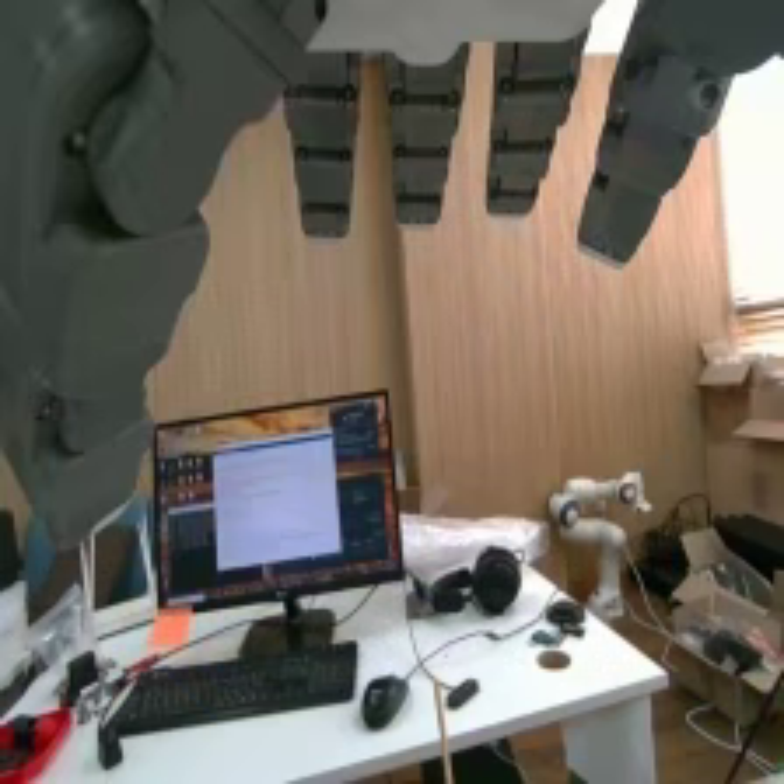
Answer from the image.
Tell me the actual length of the monitor. Give it in millimeters. No need to be exact. -> 520 millimeters.
